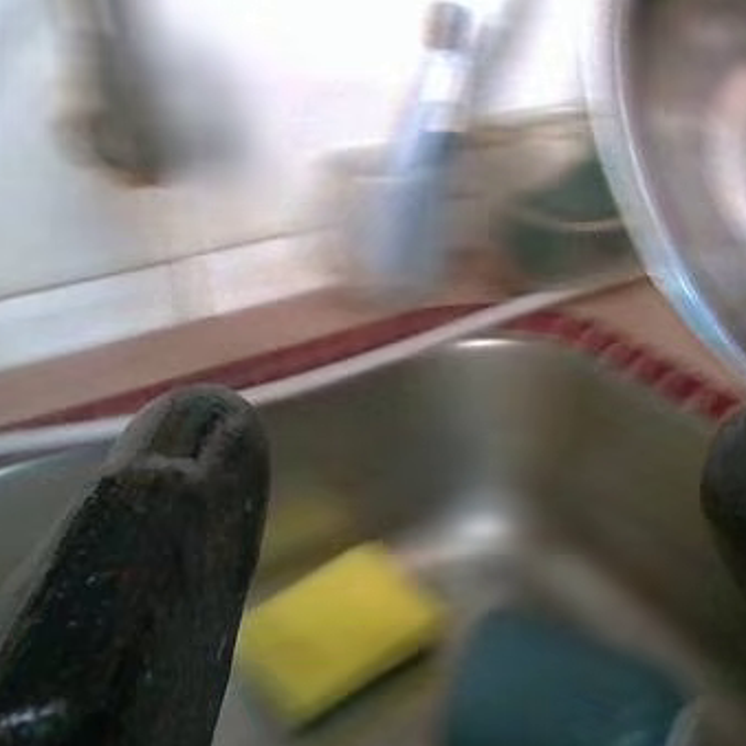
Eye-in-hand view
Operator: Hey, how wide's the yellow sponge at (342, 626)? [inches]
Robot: 2.7 in.
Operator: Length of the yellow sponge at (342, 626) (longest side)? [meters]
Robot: 0.100 m.
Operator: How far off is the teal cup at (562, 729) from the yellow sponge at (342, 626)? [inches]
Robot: 5.7 in.
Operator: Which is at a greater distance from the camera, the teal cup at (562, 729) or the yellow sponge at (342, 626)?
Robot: The yellow sponge.
